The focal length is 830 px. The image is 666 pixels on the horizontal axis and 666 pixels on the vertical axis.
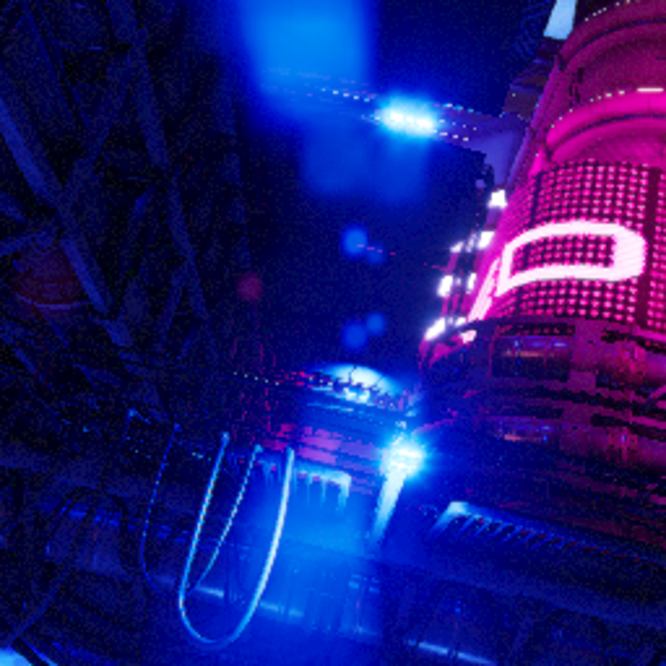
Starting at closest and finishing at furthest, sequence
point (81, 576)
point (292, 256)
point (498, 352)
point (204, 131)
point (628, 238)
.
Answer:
point (81, 576) < point (204, 131) < point (292, 256) < point (498, 352) < point (628, 238)

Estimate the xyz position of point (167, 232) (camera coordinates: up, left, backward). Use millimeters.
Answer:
(1671, 2674, -13647)

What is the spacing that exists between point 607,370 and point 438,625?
12.9 metres

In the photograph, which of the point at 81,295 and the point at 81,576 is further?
the point at 81,576

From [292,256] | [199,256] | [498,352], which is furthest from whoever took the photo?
[498,352]

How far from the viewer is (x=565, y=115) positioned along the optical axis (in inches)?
1222

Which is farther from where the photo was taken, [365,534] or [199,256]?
[199,256]

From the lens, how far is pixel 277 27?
12.3m

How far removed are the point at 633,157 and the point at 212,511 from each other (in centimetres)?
2369

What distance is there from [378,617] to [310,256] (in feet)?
30.6

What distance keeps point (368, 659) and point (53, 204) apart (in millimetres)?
7731

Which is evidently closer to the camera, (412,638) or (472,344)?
(412,638)

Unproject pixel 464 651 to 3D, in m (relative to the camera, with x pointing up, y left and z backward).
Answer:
(-4.20, -1.77, -11.24)

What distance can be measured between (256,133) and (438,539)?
7.47 metres

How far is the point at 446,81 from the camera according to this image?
1251 cm

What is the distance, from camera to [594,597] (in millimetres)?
10443

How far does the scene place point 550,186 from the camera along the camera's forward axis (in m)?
27.4

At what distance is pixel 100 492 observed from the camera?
8262 mm

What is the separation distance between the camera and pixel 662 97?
94.0ft

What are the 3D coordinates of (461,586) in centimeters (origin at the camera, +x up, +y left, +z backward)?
(-331, -172, -1109)

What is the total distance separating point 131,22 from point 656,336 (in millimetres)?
17879

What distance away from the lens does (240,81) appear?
13.5m

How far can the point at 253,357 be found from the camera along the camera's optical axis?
2351cm
